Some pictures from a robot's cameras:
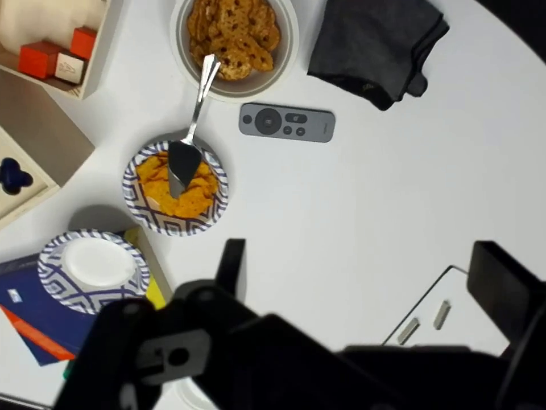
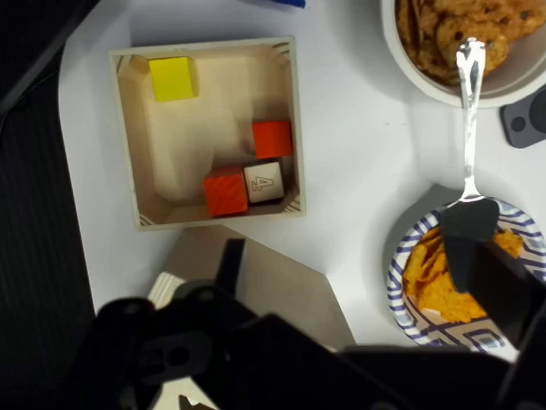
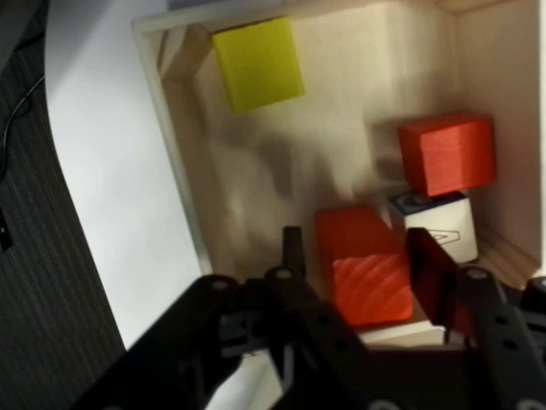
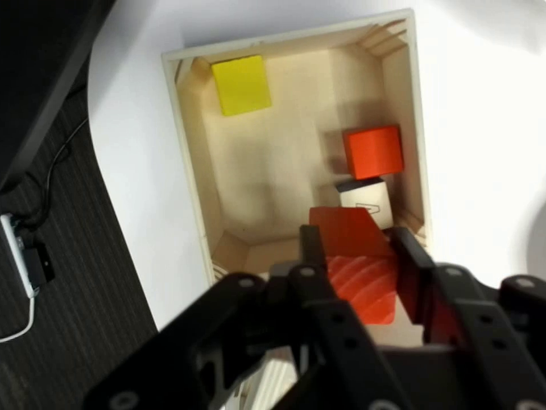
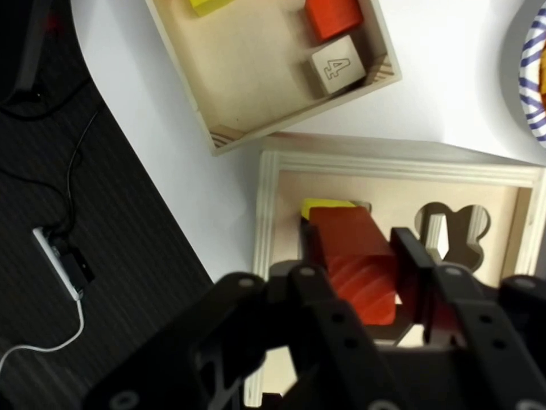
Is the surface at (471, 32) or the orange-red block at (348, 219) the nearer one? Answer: The orange-red block at (348, 219), I think.
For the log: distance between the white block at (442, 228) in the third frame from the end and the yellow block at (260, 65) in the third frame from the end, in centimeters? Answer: My estimate is 10.5 centimeters.
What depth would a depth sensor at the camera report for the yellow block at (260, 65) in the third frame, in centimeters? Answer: 16.1 centimeters or so.
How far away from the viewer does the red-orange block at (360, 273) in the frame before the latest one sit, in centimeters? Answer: The camera is 15.2 centimeters from the red-orange block at (360, 273) in the frame before the latest one.
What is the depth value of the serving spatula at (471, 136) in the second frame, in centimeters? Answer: It's roughly 31.7 centimeters from the lens.
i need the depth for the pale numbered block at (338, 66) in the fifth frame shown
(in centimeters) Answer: About 29.0 centimeters.
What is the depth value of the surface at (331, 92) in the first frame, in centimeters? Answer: It's about 59.6 centimeters away.
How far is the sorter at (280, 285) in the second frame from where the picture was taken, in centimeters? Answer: About 31.7 centimeters from the camera.
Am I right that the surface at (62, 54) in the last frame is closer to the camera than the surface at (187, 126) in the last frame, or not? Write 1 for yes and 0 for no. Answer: 0
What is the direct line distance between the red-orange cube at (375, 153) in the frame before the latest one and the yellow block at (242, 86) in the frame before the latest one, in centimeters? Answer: It comes to 9.0 centimeters.
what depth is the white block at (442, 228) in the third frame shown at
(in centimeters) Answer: The camera is 18.4 centimeters from the white block at (442, 228) in the third frame shown.
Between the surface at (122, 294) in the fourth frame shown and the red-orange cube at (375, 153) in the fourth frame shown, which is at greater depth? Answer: The surface at (122, 294) in the fourth frame shown, by depth.
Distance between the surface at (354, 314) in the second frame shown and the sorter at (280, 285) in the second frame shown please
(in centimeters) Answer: The distance is about 12.7 centimeters.
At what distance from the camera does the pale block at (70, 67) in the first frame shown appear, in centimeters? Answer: Approximately 52.1 centimeters.
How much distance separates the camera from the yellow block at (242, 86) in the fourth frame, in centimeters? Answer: Estimated at 24.9 centimeters.
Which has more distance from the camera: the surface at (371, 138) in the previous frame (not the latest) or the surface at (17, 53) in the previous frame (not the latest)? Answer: The surface at (371, 138) in the previous frame (not the latest) is farther.
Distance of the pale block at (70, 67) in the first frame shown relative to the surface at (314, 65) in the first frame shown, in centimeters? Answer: Approximately 31.0 centimeters.
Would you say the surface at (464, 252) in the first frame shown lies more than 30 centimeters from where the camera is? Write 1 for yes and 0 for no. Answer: 1
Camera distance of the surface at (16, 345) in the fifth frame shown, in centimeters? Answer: 129.1 centimeters, roughly.
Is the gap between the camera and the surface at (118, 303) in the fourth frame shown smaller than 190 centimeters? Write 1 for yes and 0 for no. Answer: 1
